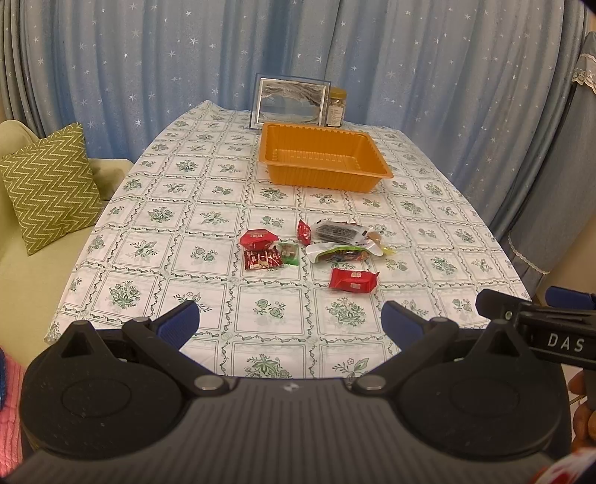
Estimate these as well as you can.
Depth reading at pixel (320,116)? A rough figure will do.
Roughly 75cm.

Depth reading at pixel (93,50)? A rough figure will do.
Roughly 72cm.

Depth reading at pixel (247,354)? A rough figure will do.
Roughly 30cm.

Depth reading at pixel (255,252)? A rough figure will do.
Roughly 40cm.

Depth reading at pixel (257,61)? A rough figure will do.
Roughly 85cm.

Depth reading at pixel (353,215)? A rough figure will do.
Roughly 52cm.

